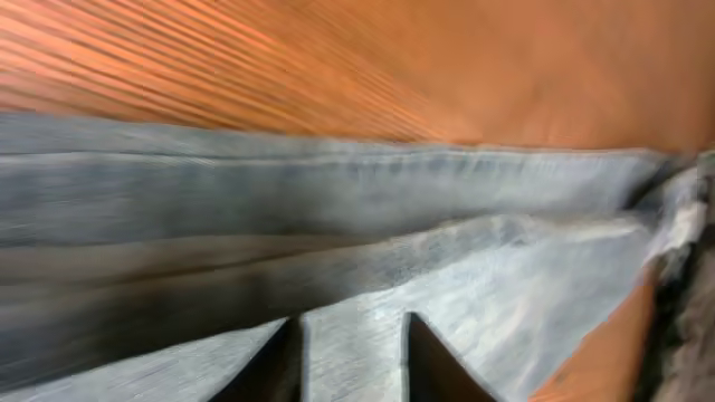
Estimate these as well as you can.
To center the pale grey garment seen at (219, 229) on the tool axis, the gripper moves 4.9 cm left and 0.7 cm up.
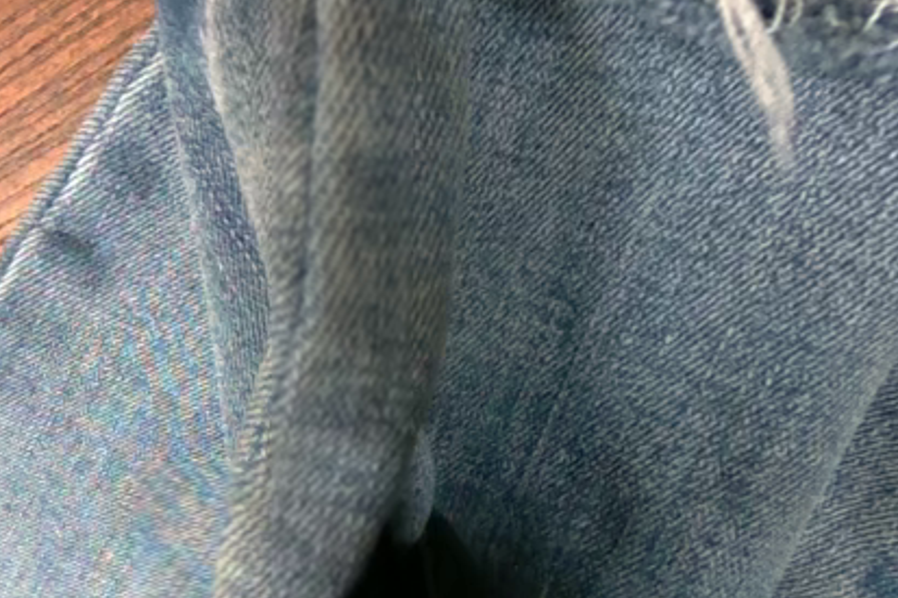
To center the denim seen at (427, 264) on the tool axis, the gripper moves 0.3 cm right and 3.8 cm up.
